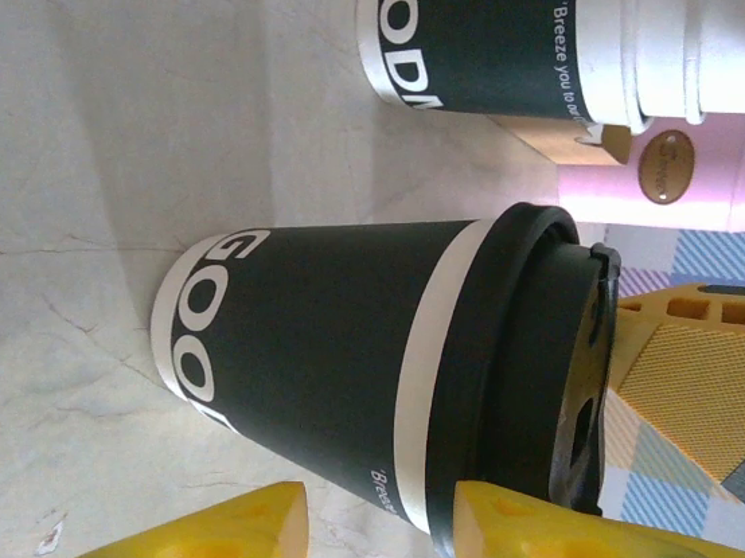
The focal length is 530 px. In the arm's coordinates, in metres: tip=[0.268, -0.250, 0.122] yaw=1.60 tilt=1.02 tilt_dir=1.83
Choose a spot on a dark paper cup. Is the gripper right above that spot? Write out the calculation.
Dark paper cup: at (408, 359)
Where the gripper would land: (67, 389)
Offset right in the image ≈ 0.017 m
Offset up in the image ≈ 0.023 m
Image right, in the arm's axes = (cos(yaw), sin(yaw)) = (cos(1.60), sin(1.60)) = (-0.029, 1.000)
Image up, in the arm's axes = (-sin(yaw), cos(yaw)) = (-1.000, -0.029)
Move = offset right × image right + offset up × image up = 0.017 × (-0.029, 1.000) + 0.023 × (-1.000, -0.029) = (-0.023, 0.016) m
New position = tip + move = (0.268, -0.250) + (-0.023, 0.016) = (0.245, -0.234) m
Length of the move = √((-0.023)² + 0.016²) = 0.028 m
Lined up (within 0.02 m)? 0.028 ≥ 0.02, so no
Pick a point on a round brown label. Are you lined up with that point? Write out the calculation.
Round brown label: at (666, 171)
Where the gripper would land: (67, 389)
Offset right in the image ≈ 0.423 m
Offset up in the image ≈ 0.056 m
Image right, in the arm's axes = (cos(yaw), sin(yaw)) = (cos(1.60), sin(1.60)) = (-0.029, 1.000)
Image up, in the arm's axes = (-sin(yaw), cos(yaw)) = (-1.000, -0.029)
Move = offset right × image right + offset up × image up = 0.423 × (-0.029, 1.000) + 0.056 × (-1.000, -0.029) = (-0.068, 0.421) m
New position = tip + move = (0.268, -0.250) + (-0.068, 0.421) = (0.200, 0.171) m
Length of the move = √((-0.068)² + 0.421²) = 0.426 m
Lined up (within 0.02 m)? 0.426 ≥ 0.02, so no
